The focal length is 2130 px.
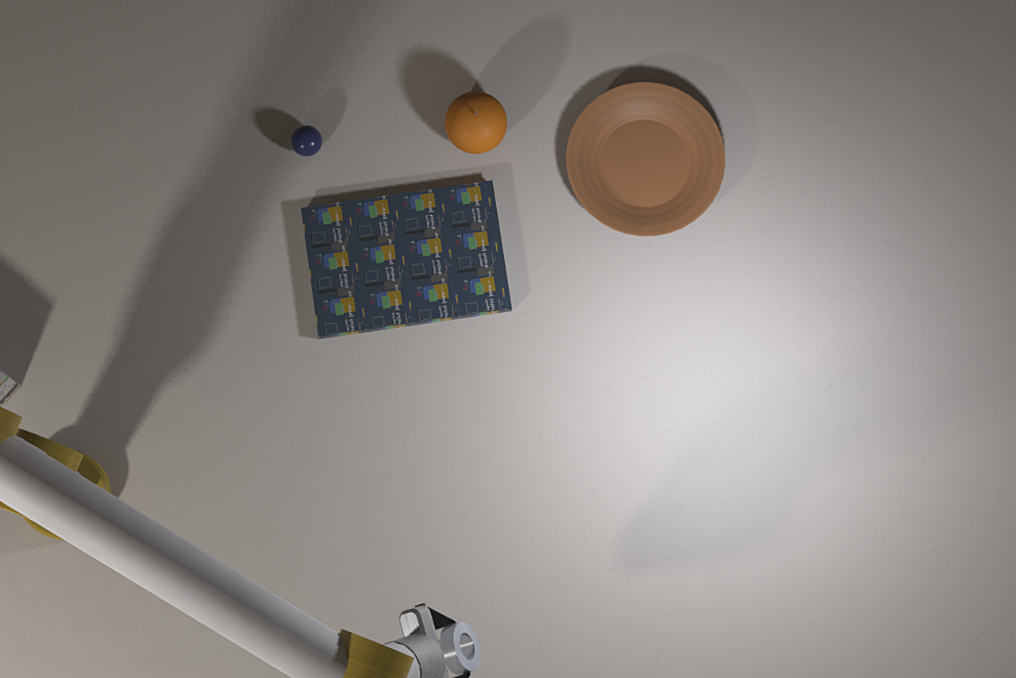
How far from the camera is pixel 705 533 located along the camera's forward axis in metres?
2.625

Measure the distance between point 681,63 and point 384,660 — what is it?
0.930 meters

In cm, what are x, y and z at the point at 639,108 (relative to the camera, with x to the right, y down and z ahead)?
(16.7, -29.4, 271.4)

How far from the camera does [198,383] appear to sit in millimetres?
2658

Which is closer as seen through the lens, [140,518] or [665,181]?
[140,518]

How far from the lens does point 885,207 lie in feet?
8.861

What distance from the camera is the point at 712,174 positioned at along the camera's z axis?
268.9 centimetres

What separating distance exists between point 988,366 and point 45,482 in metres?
1.187

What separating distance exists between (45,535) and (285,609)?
1.643 ft

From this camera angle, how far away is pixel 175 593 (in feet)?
7.188

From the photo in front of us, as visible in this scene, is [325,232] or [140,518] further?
[325,232]

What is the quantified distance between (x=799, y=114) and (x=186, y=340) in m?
0.830

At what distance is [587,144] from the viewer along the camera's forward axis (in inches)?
106.40

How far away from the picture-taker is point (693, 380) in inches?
104.72

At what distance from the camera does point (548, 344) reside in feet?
8.753

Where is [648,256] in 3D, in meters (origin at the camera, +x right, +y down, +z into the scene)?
(0.178, -0.105, 2.689)

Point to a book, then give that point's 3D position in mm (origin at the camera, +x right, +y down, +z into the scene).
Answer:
(406, 260), at (-128, -99, 2669)
